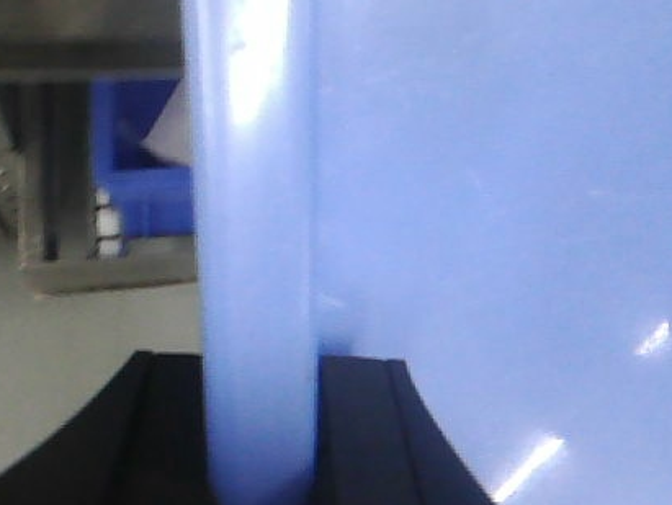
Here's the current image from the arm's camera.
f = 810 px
* **the point at 661,59 depth:** 177 mm
* **the point at 631,409-the point at 169,455 closer to camera:** the point at 169,455
* **depth of the point at 515,303:** 181 mm
